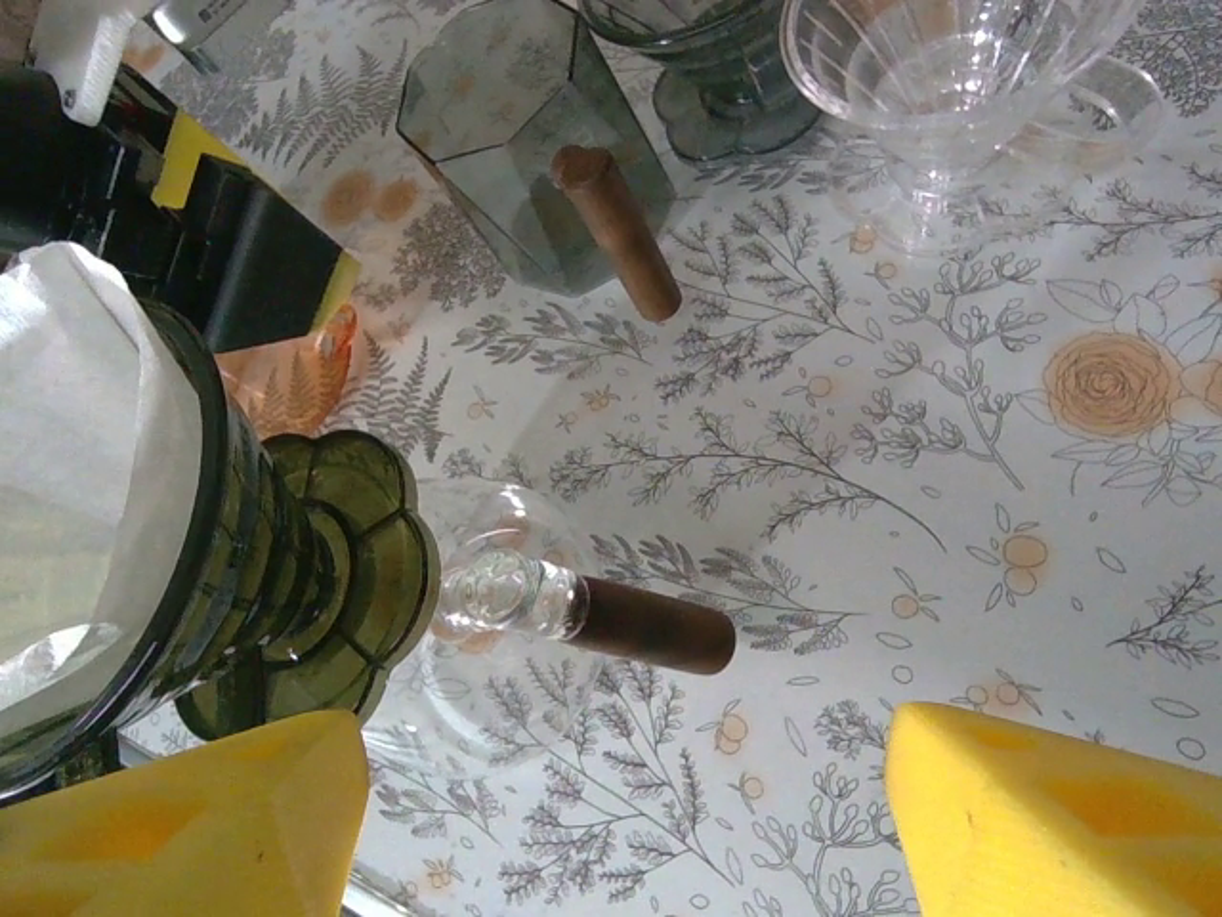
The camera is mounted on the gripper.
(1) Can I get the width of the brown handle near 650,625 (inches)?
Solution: 0.8
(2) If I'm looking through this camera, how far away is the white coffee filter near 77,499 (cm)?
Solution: 18.5
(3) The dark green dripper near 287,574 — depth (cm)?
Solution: 16.6
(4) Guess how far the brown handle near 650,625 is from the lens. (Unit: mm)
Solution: 218
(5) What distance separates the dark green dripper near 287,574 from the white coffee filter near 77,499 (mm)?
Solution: 66
